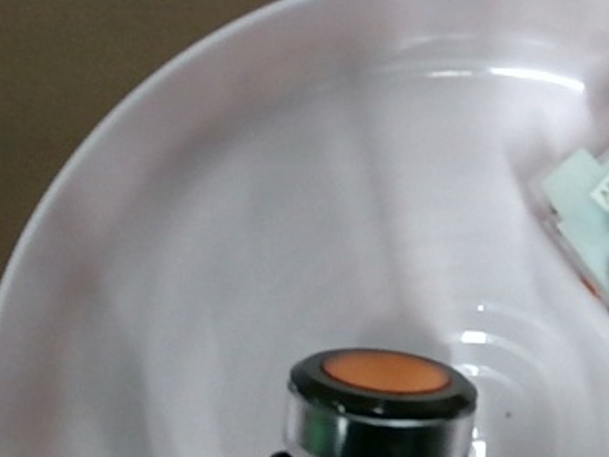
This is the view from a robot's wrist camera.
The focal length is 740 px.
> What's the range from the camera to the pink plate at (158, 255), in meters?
0.150
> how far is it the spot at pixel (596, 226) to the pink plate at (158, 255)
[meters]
0.084
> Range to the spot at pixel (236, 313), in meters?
0.151
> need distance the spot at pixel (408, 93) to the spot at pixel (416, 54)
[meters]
0.008
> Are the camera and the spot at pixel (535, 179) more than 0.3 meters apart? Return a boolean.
False
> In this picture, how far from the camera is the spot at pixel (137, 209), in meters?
0.146
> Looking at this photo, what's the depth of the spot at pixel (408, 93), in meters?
0.144
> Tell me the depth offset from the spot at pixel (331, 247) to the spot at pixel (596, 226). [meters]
-0.024
